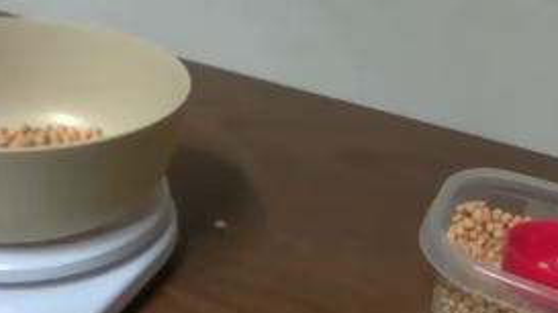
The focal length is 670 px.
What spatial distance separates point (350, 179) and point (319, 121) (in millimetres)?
100

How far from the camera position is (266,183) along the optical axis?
1.603 ft

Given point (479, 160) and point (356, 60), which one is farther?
point (356, 60)

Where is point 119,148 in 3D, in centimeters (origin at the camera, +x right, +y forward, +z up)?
(-6.9, 31.1, 0.3)

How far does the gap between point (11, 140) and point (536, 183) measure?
306mm

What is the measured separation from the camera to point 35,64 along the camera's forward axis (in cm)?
43.0

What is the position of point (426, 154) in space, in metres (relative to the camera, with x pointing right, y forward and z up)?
(0.127, 0.558, 0.002)

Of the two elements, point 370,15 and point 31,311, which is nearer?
point 31,311

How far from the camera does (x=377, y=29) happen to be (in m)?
0.605

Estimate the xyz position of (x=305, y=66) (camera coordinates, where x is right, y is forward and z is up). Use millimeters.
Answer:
(28, 645, 85)

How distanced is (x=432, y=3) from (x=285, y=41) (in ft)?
0.476

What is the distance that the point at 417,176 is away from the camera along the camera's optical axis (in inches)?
20.56

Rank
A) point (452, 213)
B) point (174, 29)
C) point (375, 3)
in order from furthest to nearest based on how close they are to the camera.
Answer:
point (174, 29) > point (375, 3) > point (452, 213)

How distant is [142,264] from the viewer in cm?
35.7

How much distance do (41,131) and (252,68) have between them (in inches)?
11.06

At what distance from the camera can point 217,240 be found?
42.0 centimetres

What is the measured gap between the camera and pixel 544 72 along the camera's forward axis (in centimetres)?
56.5

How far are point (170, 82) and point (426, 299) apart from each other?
194mm

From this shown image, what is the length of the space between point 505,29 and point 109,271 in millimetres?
393

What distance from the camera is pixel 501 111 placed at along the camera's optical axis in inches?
23.31

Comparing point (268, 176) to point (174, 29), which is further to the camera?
point (174, 29)

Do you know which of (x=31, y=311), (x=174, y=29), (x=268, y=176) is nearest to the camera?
(x=31, y=311)

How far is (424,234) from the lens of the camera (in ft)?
1.066
